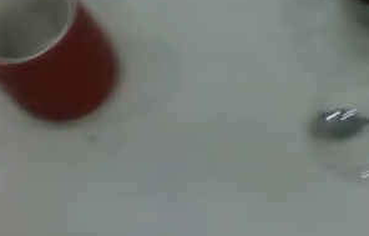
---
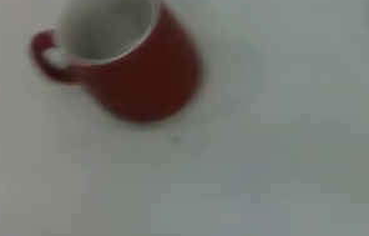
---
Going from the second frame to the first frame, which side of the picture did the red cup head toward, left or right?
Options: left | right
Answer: left
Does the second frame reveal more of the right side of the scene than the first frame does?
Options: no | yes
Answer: no
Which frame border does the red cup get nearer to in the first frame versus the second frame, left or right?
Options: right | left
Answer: left
